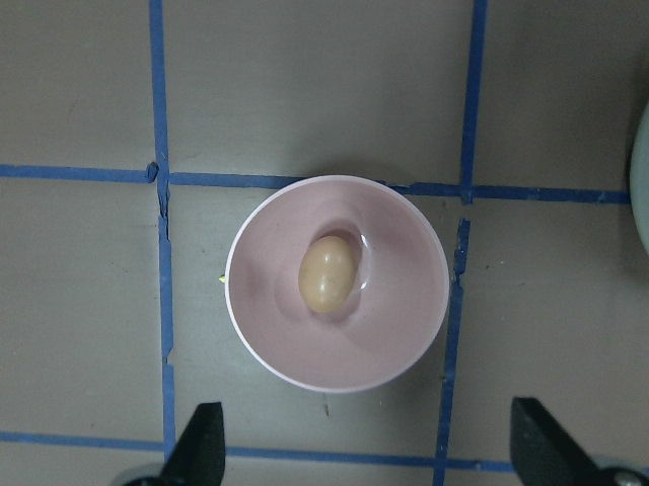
**Which would you need a smaller bag to carry, the egg at (x=328, y=267) or the pink bowl at (x=352, y=348)?**
the egg

**If the robot must push one through a tight opening, which is the safer choice, the pink bowl at (x=352, y=348) or the egg at (x=328, y=267)?**
the egg

